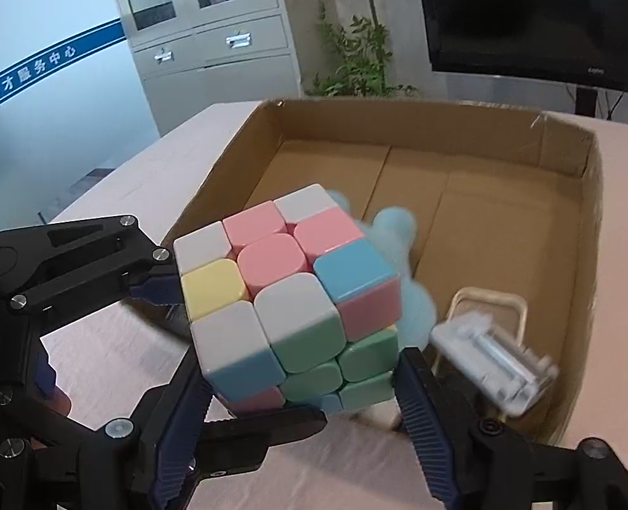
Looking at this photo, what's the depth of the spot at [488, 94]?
1237 mm.
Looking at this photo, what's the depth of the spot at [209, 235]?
123 mm.
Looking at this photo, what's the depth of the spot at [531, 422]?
249 mm.
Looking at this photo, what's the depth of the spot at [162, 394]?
87 mm.
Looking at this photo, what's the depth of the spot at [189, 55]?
1274 mm.
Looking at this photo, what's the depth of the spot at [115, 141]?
1512 mm.
